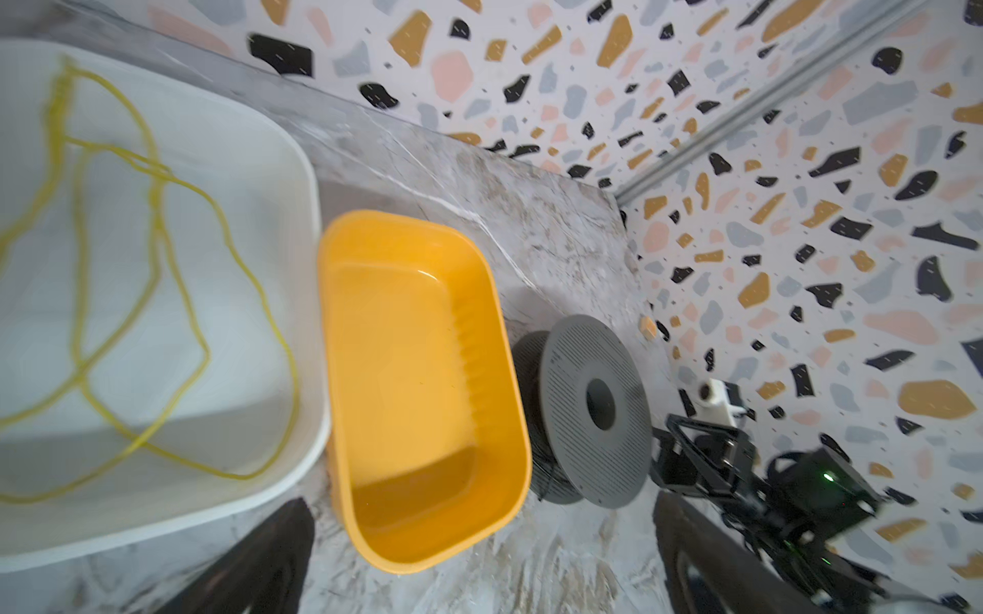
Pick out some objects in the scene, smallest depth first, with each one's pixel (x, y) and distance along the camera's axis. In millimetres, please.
- white plastic bin: [235, 416], 236 mm
- yellow plastic tray: [429, 452], 314 mm
- gray plastic spool: [593, 404], 406 mm

